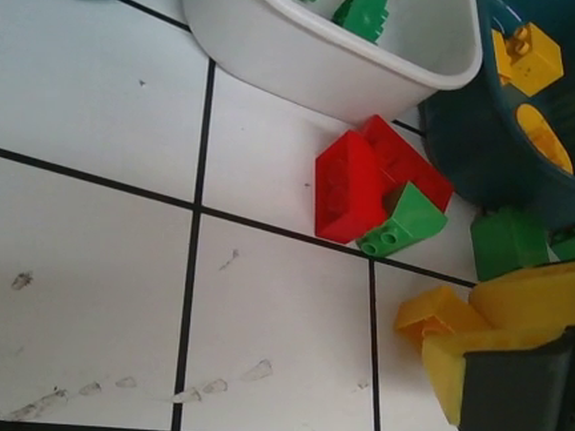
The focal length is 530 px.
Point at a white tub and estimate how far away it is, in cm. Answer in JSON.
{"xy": [273, 40], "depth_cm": 23.8}
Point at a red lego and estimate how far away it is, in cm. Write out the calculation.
Pixel: (349, 186)
Edges: (351, 131), (351, 241)
Size in pixels = 241 − 131 = 110 px
True size ≈ 5.5 cm
Distance = focal length × true size / size in pixels = 530 × 5.5 / 110 = 26.5 cm
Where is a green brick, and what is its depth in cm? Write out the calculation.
Pixel: (509, 240)
Edges: (474, 250), (543, 230)
Size in pixels = √((543 − 474)² + (250 − 230)²) = 72 px
True size ≈ 4.4 cm
Distance = focal length × true size / size in pixels = 530 × 4.4 / 72 = 32.4 cm
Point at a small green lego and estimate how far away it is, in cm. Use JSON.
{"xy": [361, 13], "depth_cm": 29.3}
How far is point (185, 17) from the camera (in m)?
0.268
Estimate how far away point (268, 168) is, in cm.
26.7
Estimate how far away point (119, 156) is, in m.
0.225
